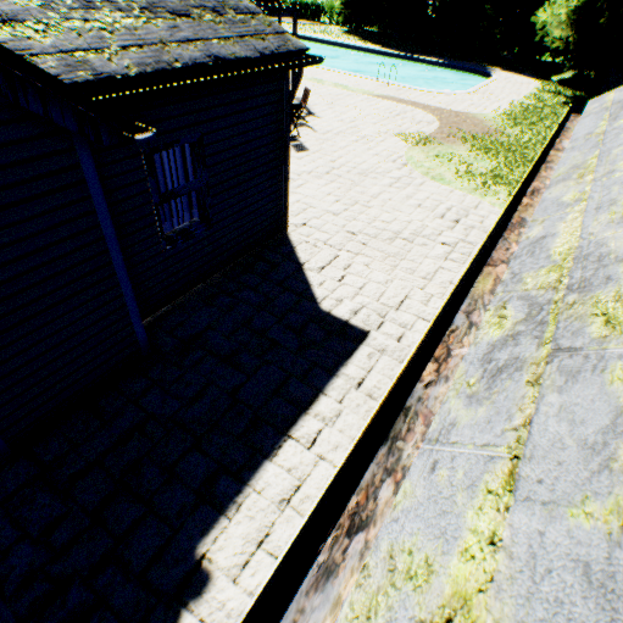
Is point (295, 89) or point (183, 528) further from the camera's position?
point (295, 89)

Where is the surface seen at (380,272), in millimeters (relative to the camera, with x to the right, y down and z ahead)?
(1400, -796, 7704)

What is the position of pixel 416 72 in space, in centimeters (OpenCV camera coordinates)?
(793, -1803, 2833)

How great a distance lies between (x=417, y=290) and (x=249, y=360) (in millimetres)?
3475

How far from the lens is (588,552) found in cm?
74

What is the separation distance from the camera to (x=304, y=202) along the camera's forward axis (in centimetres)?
969

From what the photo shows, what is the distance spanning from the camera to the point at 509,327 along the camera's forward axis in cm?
148

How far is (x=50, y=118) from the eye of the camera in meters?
3.41

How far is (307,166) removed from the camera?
11.4 meters

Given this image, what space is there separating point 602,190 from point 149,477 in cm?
495

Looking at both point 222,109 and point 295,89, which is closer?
point 222,109

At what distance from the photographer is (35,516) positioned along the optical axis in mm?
4213

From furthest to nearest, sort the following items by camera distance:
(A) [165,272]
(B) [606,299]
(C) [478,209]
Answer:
1. (C) [478,209]
2. (A) [165,272]
3. (B) [606,299]

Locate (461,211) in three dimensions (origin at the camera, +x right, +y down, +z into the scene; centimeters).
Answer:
(392, -262, 990)

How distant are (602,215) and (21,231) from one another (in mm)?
4565

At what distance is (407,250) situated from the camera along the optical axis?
8.36m

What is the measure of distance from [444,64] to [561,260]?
105ft

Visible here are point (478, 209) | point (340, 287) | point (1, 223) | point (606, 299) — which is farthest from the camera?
point (478, 209)

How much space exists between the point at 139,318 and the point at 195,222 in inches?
86.7

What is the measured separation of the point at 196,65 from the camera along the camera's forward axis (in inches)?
190

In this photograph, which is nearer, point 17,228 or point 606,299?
point 606,299

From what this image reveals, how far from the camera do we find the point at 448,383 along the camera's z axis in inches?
64.5

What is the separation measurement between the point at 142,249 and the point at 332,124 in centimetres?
1126
